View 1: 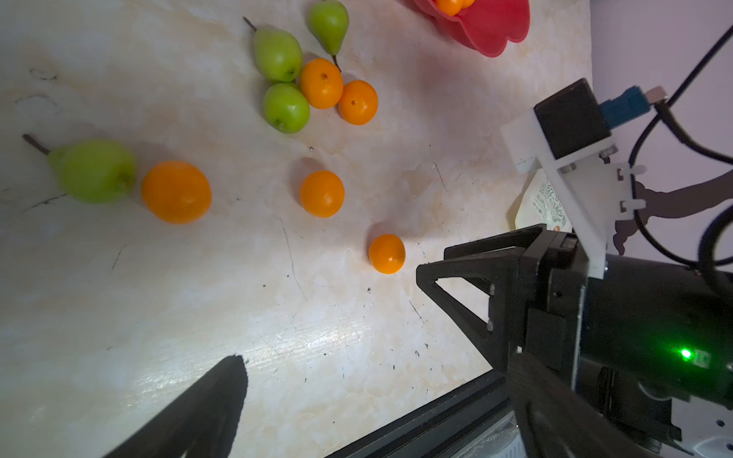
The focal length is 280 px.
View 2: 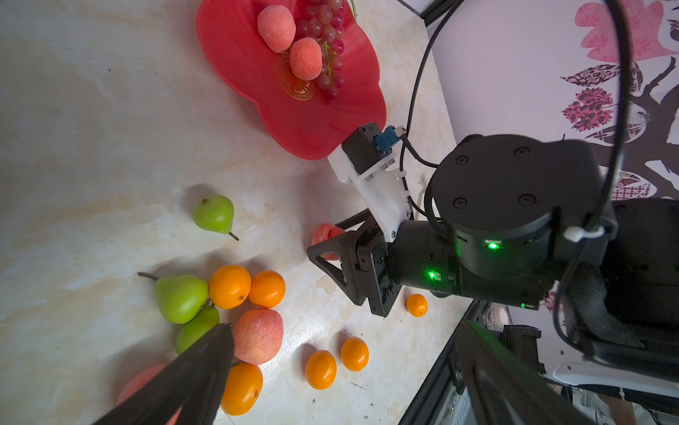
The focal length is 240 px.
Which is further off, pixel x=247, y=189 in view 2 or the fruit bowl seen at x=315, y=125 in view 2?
The fruit bowl seen at x=315, y=125 in view 2
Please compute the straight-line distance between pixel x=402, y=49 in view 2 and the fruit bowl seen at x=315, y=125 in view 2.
About 366 mm
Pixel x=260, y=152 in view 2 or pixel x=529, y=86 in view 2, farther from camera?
Pixel x=529, y=86 in view 2
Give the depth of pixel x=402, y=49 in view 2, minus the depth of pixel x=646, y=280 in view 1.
413 mm
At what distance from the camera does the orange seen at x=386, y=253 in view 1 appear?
About 236 mm
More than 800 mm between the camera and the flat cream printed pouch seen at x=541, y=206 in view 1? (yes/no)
No
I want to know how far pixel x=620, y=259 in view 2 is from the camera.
About 135 mm
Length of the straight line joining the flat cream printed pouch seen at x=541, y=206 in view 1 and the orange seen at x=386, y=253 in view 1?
About 310 mm
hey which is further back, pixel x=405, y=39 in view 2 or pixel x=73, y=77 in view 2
Pixel x=405, y=39 in view 2
